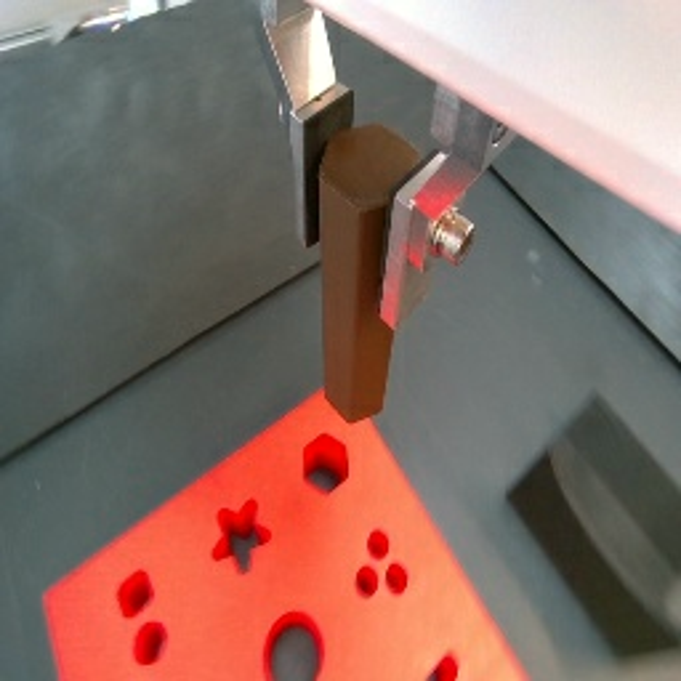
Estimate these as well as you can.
Operator: Say how far the surface at (17,525) is from the surface at (94,466).
Robot: ~2.4 inches
Operator: Estimate the camera's range to the surface at (522,485).
Robot: ~13.7 inches
Operator: Along the viewing direction, how far away is the surface at (94,466)?
Robot: ~13.6 inches
Operator: Compute the depth of the surface at (307,78) in camera coordinates.
Robot: ~5.1 inches
Operator: Okay, how far behind the surface at (557,86) does the surface at (134,25) sit?
Robot: ~11.0 inches
Operator: Work out whether the surface at (357,381) or the surface at (17,525) is the more distant one.
Robot: the surface at (17,525)
Operator: How long would a straight line from the surface at (357,381) to the surface at (134,25) be?
Robot: ~12.5 inches
